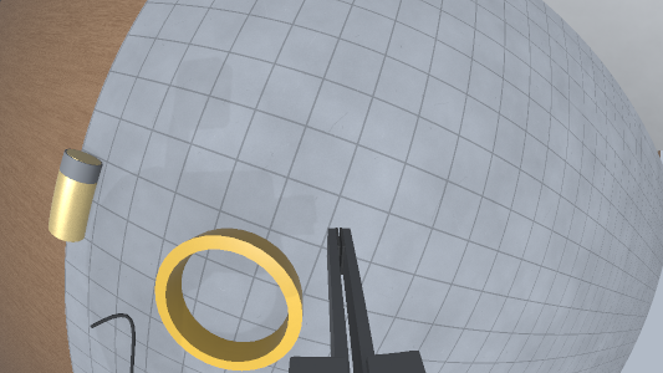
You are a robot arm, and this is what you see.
Q1. I want to know how far the battery located at (74, 195) is from the camera. Answer in centimetres. Format: JSON
A1. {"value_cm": 11.4}

Q2. What's the as-the-crow-flies distance from point (118, 16) to the battery located at (74, 195) (centimetres)? Format: JSON
A2. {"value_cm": 164.7}

Q3. For this image, is point (118, 16) less than 210 cm away from the camera? Format: JSON
A3. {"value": true}

Q4. In this picture, how far from the camera is point (329, 131) (centimetres)? Format: JSON
A4. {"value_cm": 15.9}

Q5. Estimate the distance from the camera to point (263, 103). Answer in centimetres. Format: JSON
A5. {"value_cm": 15.4}

Q6. please estimate depth for point (406, 45)
Answer in centimetres. Format: JSON
A6. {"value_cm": 16.4}

